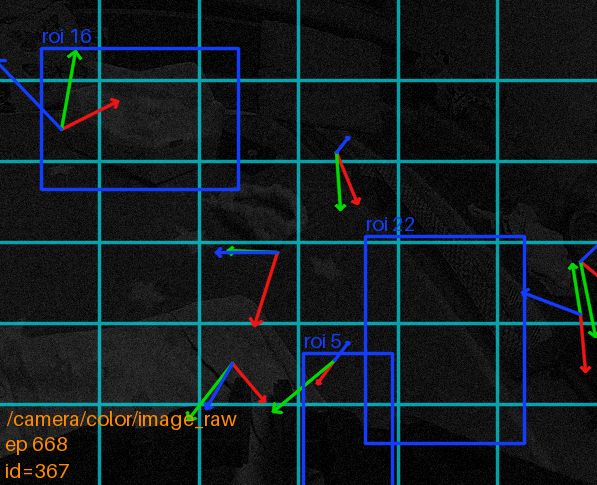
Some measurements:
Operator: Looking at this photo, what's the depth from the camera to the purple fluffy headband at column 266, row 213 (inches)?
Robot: 10.3
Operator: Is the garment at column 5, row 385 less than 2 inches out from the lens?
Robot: no
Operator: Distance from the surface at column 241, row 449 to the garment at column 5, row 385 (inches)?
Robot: 4.0
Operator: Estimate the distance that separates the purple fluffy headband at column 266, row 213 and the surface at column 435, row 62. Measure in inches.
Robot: 86.2
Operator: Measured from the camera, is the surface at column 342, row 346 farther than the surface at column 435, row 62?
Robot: no
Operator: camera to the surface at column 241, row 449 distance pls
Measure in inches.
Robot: 3.3
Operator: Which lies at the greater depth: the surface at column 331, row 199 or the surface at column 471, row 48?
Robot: surface at column 471, row 48
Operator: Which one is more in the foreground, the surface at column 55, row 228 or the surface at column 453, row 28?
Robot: surface at column 55, row 228
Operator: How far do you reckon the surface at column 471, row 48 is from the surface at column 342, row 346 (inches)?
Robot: 89.0
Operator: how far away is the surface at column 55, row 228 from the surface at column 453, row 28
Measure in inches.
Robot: 95.9
